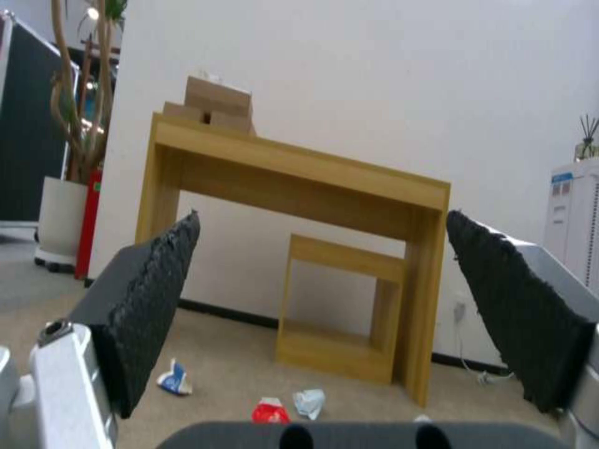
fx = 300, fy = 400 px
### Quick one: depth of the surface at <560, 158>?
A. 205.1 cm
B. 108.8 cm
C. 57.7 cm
A

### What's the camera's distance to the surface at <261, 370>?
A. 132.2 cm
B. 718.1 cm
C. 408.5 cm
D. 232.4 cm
A

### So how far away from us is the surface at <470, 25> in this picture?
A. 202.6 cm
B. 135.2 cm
A

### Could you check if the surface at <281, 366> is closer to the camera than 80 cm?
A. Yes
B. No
B

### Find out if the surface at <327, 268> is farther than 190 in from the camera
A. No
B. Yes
A

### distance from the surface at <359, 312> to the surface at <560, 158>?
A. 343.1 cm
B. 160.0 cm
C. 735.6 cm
B

